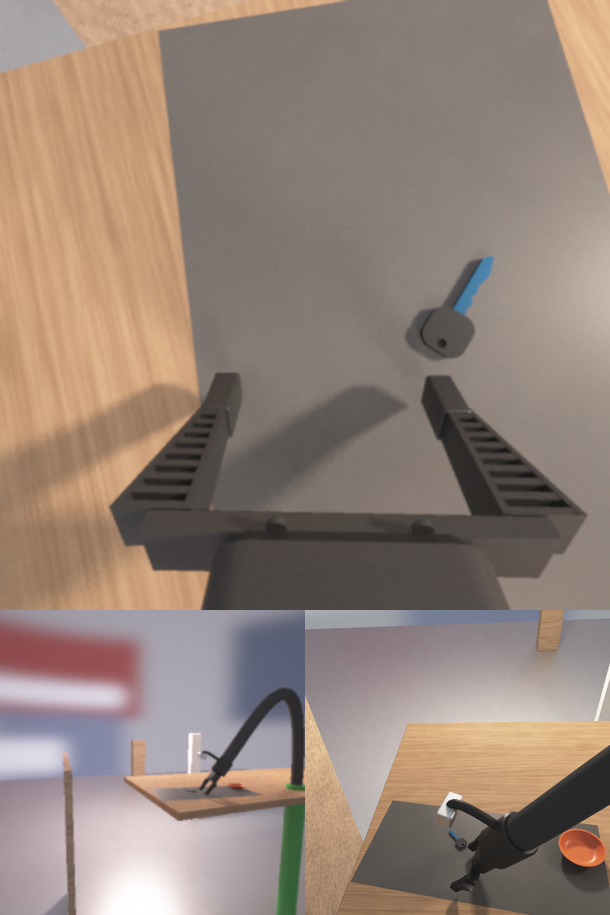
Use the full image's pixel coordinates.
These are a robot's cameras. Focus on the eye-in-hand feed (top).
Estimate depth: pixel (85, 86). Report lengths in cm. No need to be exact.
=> 17 cm.
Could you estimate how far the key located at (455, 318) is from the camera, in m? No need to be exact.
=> 0.15 m.
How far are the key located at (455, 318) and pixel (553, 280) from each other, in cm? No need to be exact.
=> 5 cm.
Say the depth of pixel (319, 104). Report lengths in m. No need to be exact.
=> 0.17 m.
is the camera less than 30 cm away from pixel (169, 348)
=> Yes.
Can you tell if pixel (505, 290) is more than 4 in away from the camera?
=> Yes.
